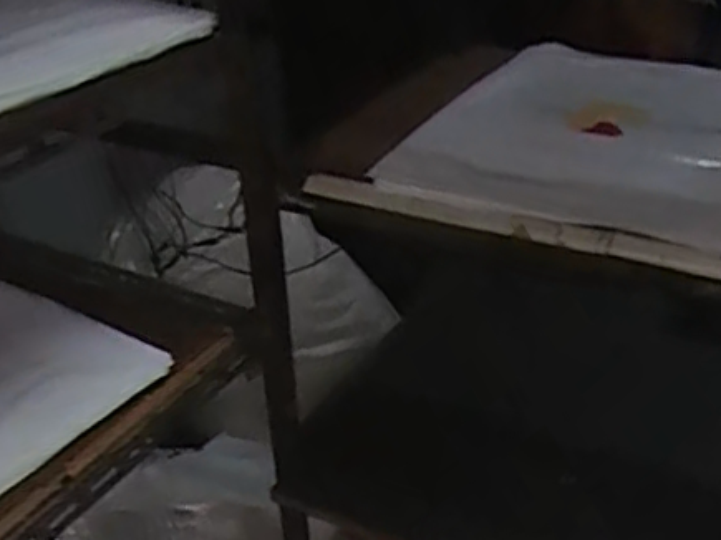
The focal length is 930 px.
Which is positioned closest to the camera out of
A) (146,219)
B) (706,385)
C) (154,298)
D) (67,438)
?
(67,438)

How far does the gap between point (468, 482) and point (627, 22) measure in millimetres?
1038

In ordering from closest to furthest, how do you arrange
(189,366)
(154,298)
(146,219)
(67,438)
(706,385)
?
(67,438) → (189,366) → (154,298) → (706,385) → (146,219)

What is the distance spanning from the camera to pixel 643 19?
5.897 ft

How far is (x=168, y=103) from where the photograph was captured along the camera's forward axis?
846mm

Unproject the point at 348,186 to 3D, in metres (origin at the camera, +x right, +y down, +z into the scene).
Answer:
(-0.012, -0.083, 0.925)

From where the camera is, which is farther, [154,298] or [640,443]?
[640,443]

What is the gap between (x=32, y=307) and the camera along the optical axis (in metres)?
1.008

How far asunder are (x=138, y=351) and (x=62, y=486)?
17.2 centimetres

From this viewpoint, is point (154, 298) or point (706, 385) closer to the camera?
point (154, 298)

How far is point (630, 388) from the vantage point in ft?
4.077

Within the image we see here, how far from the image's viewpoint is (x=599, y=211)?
2.639ft

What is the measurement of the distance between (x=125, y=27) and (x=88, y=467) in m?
0.386

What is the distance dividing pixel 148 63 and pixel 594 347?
74.0 centimetres

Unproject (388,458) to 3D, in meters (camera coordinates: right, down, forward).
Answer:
(0.038, 0.251, 1.235)

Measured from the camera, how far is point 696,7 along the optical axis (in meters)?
1.807

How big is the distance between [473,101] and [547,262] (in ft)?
1.017

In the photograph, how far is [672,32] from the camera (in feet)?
6.031

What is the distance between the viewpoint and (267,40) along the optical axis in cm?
93.9

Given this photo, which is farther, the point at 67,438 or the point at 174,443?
the point at 174,443

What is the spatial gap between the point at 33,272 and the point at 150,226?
34.3 cm

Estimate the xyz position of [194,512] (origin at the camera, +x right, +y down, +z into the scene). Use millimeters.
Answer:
(-219, 321, 1231)

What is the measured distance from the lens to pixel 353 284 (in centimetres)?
147.8
